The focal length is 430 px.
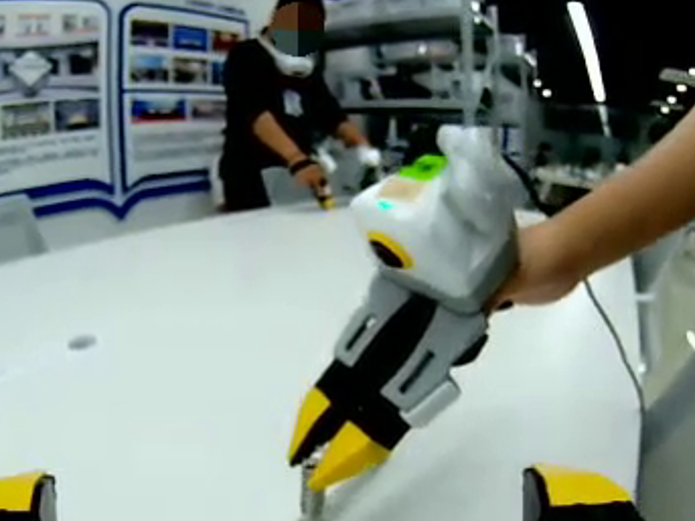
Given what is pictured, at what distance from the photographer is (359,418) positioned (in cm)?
21.8

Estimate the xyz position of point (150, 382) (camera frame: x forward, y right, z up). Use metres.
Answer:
(0.399, -0.201, -0.126)

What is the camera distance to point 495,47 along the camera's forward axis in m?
2.483

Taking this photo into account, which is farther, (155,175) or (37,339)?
(155,175)

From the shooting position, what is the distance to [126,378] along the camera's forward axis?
15.80 inches

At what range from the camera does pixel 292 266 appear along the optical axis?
807 millimetres

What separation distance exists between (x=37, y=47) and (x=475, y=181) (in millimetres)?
2287

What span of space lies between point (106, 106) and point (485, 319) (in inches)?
91.57

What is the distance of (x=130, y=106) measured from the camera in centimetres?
204.2

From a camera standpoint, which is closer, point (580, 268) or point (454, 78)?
point (580, 268)

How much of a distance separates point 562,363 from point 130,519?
47.8 cm

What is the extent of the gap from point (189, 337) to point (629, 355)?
582 mm

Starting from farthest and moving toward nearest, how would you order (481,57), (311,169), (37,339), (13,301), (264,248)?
(481,57) → (311,169) → (264,248) → (13,301) → (37,339)

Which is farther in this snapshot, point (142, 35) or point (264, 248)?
point (142, 35)

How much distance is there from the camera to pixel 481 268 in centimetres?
20.1

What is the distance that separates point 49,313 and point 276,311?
14.09 inches

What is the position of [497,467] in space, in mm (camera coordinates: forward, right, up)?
(306, 127, -164)

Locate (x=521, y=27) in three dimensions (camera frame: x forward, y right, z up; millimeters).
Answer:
(4304, 2171, 2747)

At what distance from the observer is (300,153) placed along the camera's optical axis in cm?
144.6

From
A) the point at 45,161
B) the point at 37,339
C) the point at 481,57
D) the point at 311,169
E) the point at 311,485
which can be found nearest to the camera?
the point at 311,485

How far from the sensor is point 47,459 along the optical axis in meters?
0.262

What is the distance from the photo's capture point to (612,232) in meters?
0.227

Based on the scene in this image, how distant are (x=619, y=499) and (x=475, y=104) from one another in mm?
2352
